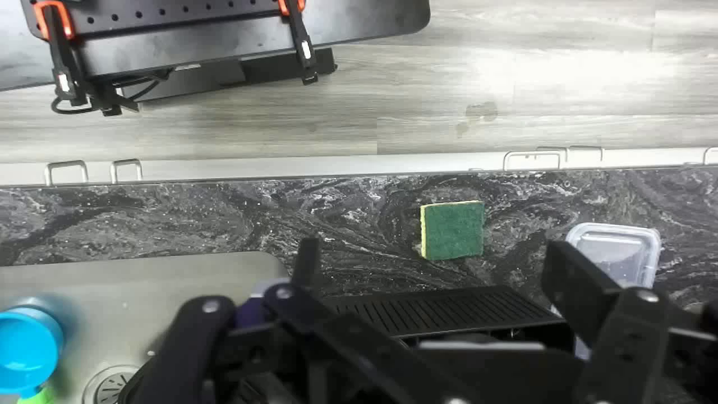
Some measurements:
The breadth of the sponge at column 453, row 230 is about 8.6 centimeters.
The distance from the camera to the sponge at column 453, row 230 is 53.7 centimeters.
